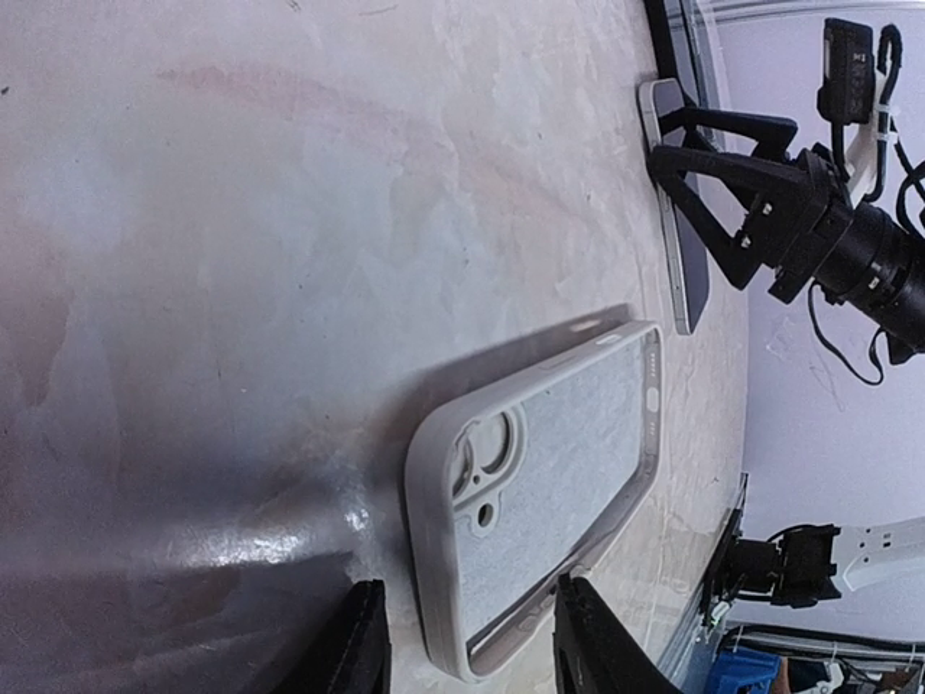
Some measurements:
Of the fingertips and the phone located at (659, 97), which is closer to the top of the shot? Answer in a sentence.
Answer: The phone located at (659, 97) is nearer the top of the shot than the fingertips.
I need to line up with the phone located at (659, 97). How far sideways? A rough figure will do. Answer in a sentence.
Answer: The side-to-side move that centers the gripper on the phone located at (659, 97) is 10 centimetres right.
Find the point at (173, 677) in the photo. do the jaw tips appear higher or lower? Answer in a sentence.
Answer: In the photo, the jaw tips appear higher than the point at (173, 677).
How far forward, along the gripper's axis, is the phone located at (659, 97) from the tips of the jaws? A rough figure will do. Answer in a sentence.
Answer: Depth-wise, along the approach, the phone located at (659, 97) lies in front of the fingers by 21 centimetres.
